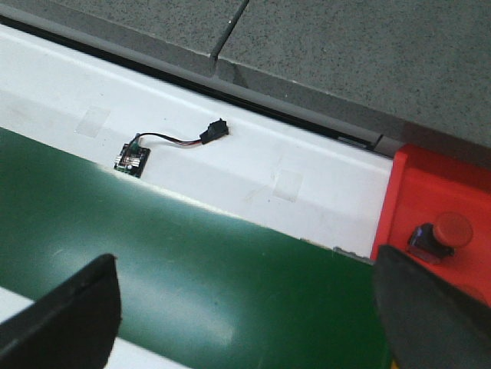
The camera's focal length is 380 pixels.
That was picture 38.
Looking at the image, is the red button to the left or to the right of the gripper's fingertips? right
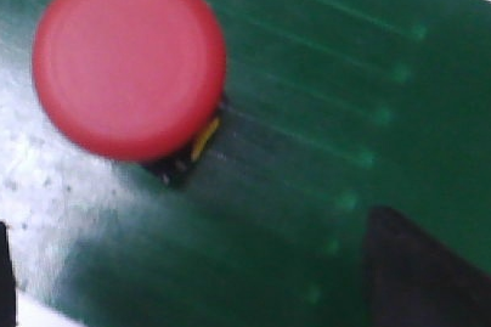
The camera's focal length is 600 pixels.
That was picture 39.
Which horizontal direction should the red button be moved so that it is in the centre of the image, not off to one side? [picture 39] right
